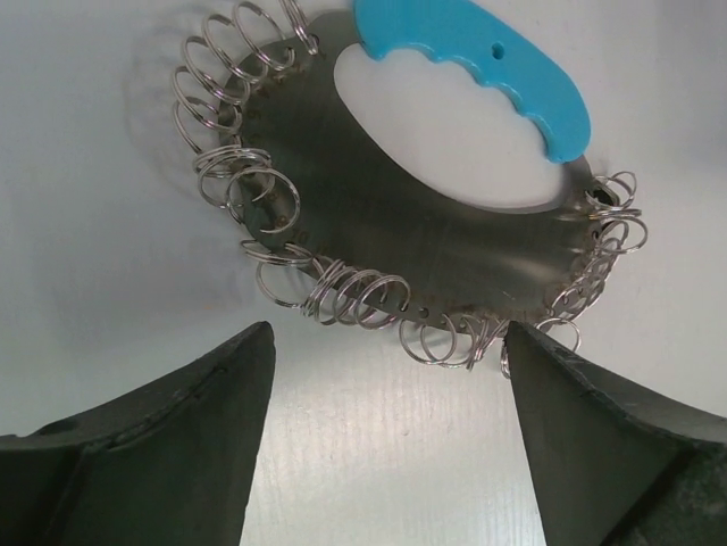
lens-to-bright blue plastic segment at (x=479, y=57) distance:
7 inches
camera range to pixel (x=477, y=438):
8 inches
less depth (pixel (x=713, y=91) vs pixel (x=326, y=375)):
pixel (x=326, y=375)
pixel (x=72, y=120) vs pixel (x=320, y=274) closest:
pixel (x=72, y=120)
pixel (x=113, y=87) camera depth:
6 inches
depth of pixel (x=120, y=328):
6 inches
